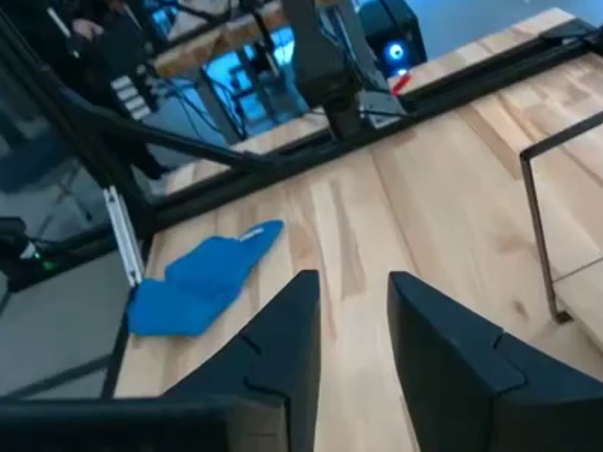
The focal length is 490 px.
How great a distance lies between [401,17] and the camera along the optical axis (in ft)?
6.978

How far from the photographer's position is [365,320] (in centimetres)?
50.3

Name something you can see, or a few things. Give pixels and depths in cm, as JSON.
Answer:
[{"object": "crumpled blue cloth", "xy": [201, 284], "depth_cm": 64.2}]

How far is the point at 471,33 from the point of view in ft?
9.189

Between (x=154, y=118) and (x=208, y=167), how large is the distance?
1083 mm

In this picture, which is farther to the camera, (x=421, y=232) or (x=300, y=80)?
(x=300, y=80)

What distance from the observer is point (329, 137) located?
2.553 ft

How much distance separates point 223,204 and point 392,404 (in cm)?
46.1

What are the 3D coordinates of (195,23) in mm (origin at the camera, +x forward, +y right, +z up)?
(1855, -406, 775)

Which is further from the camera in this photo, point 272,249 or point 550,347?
point 272,249

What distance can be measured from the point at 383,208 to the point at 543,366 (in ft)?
1.839

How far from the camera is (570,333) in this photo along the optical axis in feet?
1.319

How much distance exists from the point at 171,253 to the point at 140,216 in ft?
0.328

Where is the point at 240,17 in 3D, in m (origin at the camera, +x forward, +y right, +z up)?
(1.646, -0.207, 0.710)

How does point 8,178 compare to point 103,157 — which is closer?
point 103,157

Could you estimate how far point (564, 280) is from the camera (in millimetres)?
386

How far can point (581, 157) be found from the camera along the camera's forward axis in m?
0.542

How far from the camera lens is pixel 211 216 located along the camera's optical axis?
2.573 feet
